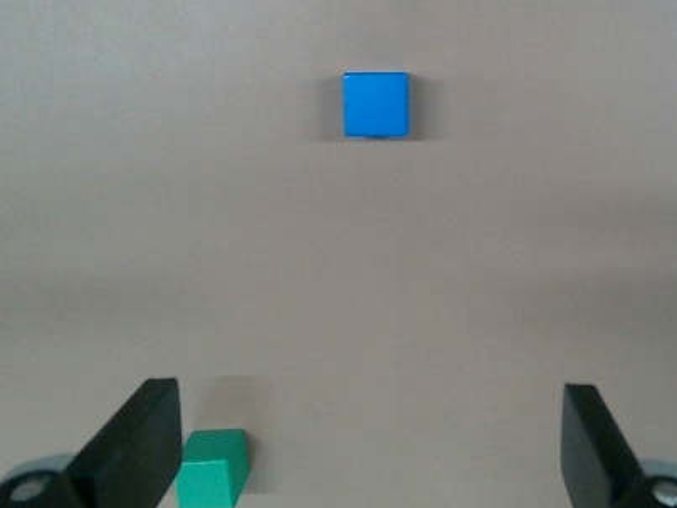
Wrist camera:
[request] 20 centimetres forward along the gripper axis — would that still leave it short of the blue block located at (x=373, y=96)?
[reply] yes
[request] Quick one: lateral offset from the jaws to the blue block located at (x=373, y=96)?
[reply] 0.9 inches to the left, approximately.
